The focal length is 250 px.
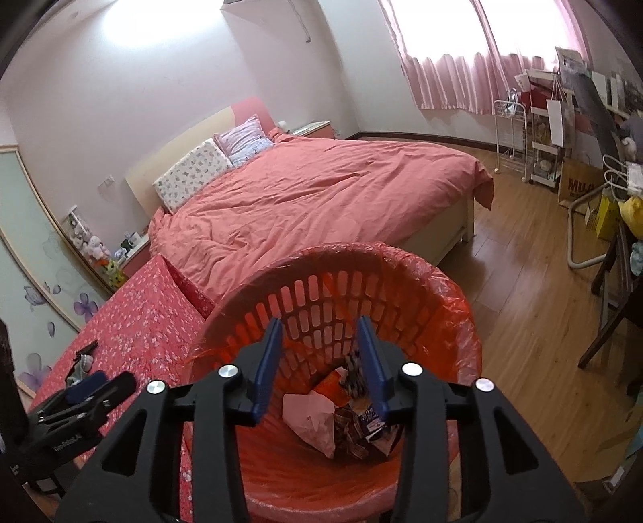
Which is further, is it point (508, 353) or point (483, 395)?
point (508, 353)

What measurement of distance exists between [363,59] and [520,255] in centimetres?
245.2

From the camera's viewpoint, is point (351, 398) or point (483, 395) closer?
point (483, 395)

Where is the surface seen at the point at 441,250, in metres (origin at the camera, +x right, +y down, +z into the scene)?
(0.525, -0.050, 1.007)

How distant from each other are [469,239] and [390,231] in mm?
693

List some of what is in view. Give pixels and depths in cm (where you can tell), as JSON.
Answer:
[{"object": "dark chair", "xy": [615, 301]}, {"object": "pink duvet", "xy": [321, 192], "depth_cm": 96.5}, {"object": "basket", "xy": [362, 250], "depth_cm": 24.6}]

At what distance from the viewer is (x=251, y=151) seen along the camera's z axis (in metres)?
1.935

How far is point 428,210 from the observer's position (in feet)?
2.382

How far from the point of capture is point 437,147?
911mm

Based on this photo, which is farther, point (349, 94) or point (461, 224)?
point (349, 94)

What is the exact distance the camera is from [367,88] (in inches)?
89.02

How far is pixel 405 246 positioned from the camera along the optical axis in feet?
2.627

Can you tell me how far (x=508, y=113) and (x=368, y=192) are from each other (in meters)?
1.331

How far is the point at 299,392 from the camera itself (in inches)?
14.56

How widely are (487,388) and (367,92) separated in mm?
3040

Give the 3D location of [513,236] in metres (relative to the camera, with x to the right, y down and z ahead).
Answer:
(0.993, -0.132, 1.001)

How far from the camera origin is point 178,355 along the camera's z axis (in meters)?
0.256

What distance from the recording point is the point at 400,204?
0.720 meters
